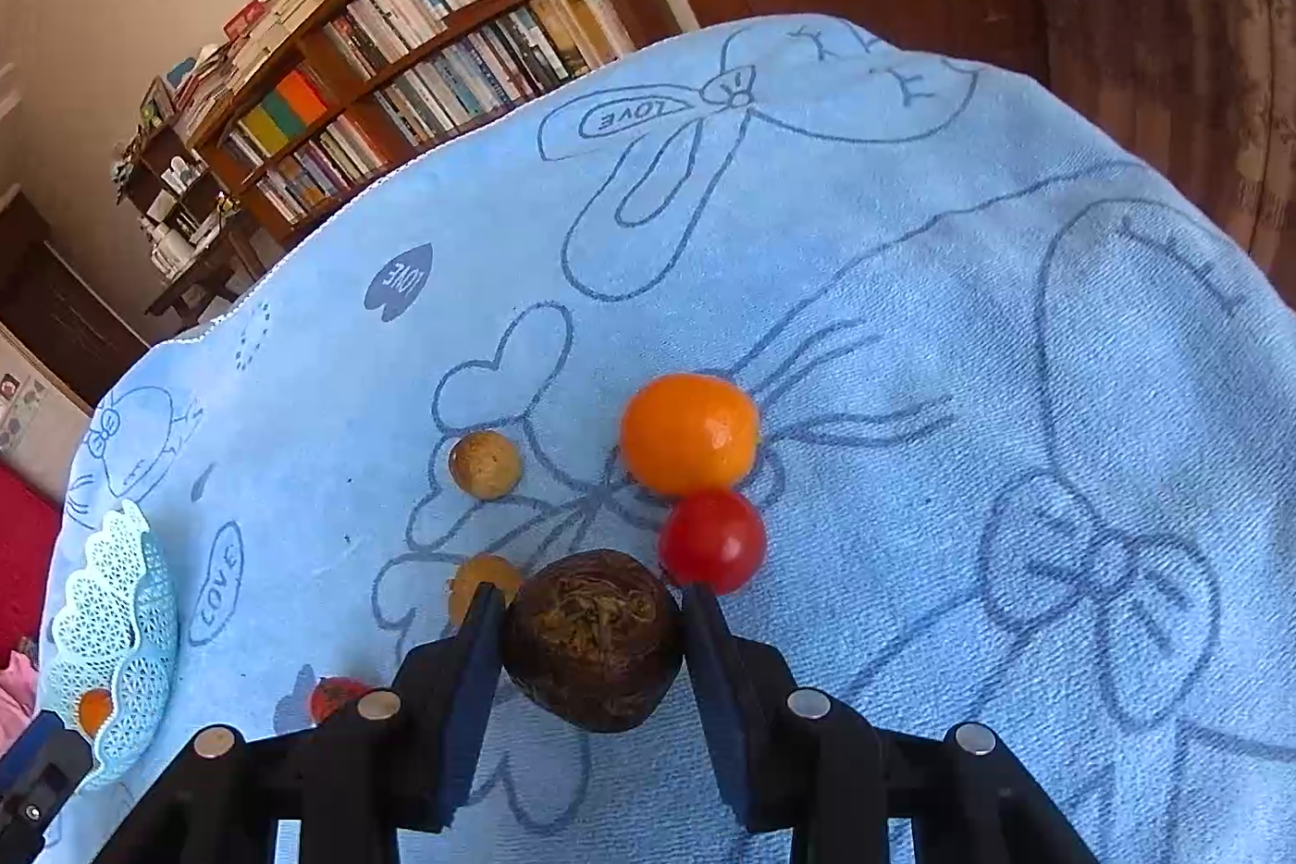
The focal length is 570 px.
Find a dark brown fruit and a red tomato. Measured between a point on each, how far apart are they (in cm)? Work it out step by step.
Dark brown fruit: at (592, 651), depth ≈ 10.5 cm
Red tomato: at (712, 540), depth ≈ 13.9 cm
Gap in the image plane ≈ 3.4 cm
Depth gap = 13.9 - 10.5 = 3.4 cm
Straight-line distance = sqrt(gap in the image plane^2 + depth gap^2) = sqrt(3.4^2 + 3.4^2) = 4.8 cm
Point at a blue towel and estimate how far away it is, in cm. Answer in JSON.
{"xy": [923, 286], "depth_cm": 16.7}
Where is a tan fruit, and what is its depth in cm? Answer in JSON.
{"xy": [486, 466], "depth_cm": 20.0}
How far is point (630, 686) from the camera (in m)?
0.11
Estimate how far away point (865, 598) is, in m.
0.13
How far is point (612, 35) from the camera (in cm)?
97.1
